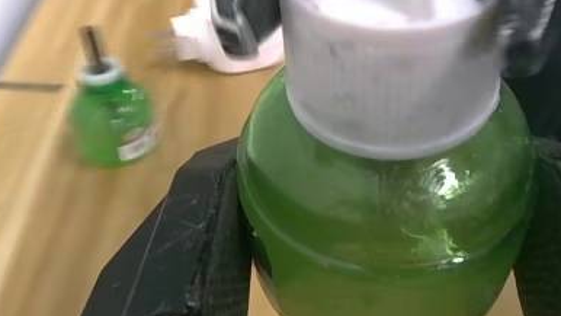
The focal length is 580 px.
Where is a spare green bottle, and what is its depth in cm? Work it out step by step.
Pixel: (111, 114)
Edges: (88, 25), (123, 165)
Span in pixels = sqrt((123 - 88)^2 + (165 - 25)^2) = 144 px
Physical span: about 8.0 cm
Depth = focal length * physical span / span in pixels = 580 * 8.0 / 144 = 32.2 cm
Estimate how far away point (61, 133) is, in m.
0.348
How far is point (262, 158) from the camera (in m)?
0.071
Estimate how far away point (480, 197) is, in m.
0.068
